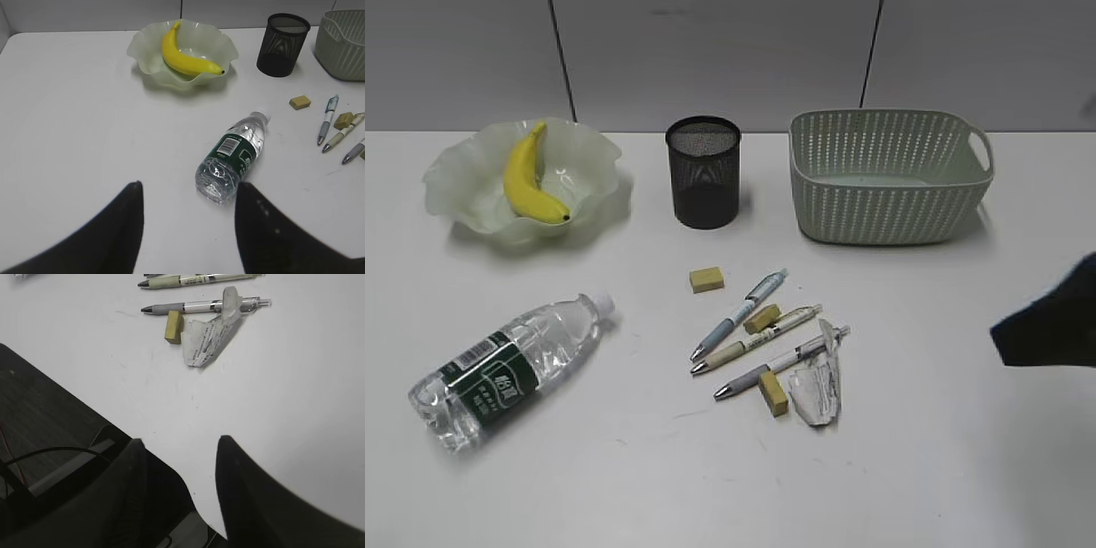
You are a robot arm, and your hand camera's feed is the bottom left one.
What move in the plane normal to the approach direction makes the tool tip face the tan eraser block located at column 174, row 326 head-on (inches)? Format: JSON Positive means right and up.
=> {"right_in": -0.1, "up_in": 0.8}
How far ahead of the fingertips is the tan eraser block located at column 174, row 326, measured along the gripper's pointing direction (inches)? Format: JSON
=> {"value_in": 8.1}
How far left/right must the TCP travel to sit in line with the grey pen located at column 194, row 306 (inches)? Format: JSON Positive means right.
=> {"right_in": 0.7}
